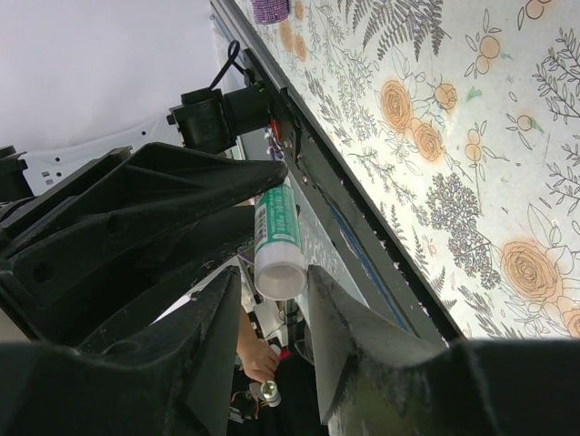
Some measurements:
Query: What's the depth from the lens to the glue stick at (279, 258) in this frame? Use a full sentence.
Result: From the viewpoint of this photo, the glue stick at (279, 258) is 0.144 metres away.
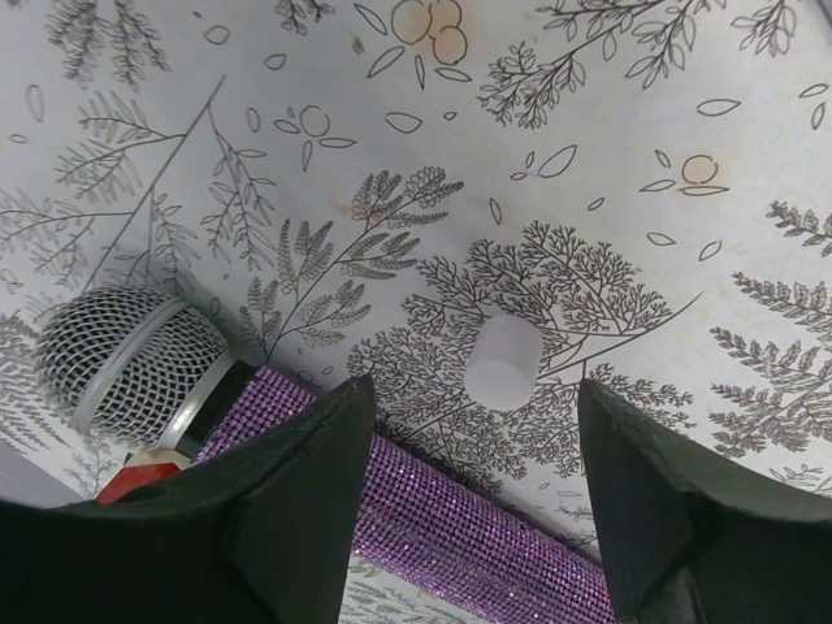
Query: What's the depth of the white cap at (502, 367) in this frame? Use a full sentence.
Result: From the viewpoint of this photo, the white cap at (502, 367) is 0.170 metres away.
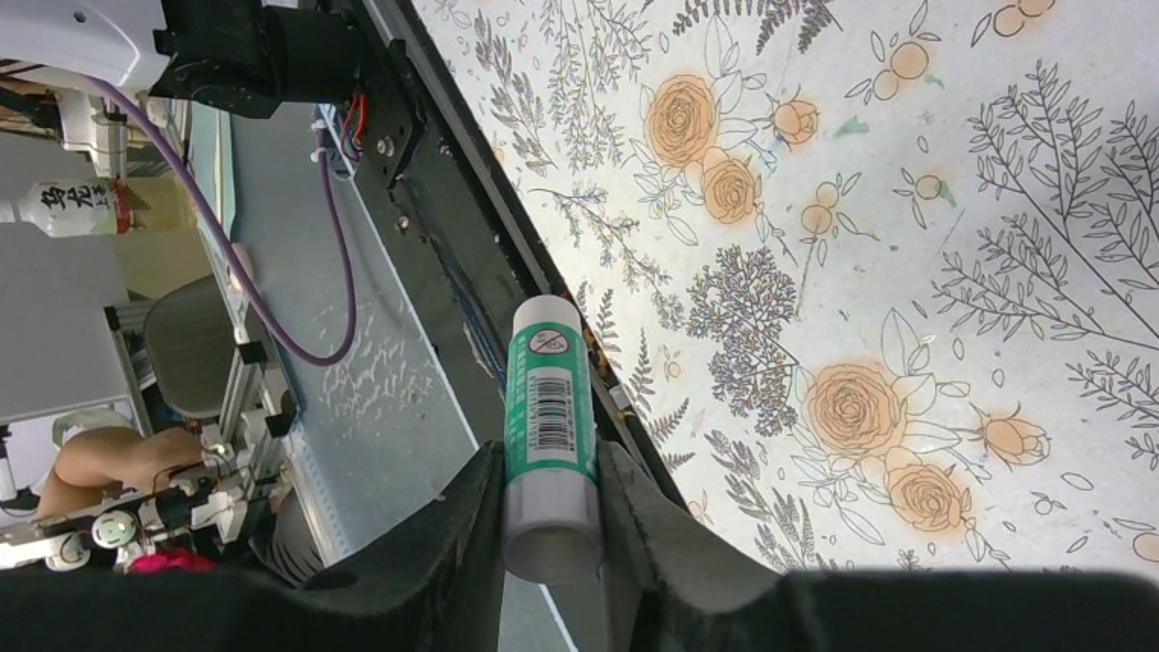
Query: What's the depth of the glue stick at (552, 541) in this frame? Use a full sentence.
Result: From the viewpoint of this photo, the glue stick at (552, 541) is 0.118 metres away.
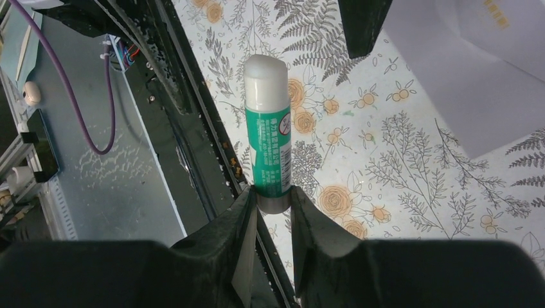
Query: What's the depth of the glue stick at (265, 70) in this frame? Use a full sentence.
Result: From the viewpoint of this photo, the glue stick at (265, 70) is 0.104 metres away.
